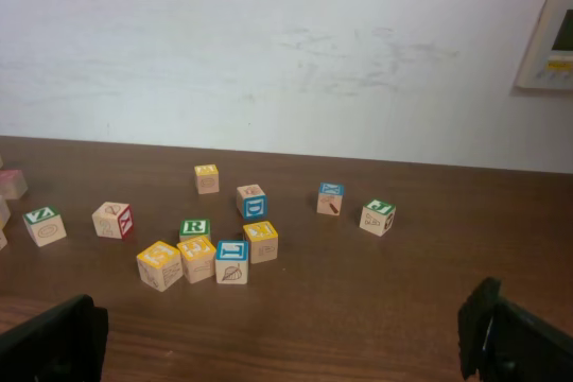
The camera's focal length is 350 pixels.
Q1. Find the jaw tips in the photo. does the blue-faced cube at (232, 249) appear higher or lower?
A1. The blue-faced cube at (232, 249) is higher in the photo.

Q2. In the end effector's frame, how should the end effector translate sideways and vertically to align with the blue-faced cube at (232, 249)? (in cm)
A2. Go 3.5 centimeters left and 12.4 centimeters down.

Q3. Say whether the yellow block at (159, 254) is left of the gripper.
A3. yes

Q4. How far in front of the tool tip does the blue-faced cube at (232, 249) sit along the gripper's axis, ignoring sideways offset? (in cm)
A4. Approx. 21.3 centimeters.

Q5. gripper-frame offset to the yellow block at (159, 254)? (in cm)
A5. Move the gripper 10.4 centimeters left, 12.3 centimeters down and 20.4 centimeters forward.

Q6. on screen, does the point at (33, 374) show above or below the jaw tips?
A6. The point at (33, 374) appears below the jaw tips in the 2D image.

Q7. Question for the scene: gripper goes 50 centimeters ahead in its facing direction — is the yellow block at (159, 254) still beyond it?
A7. no

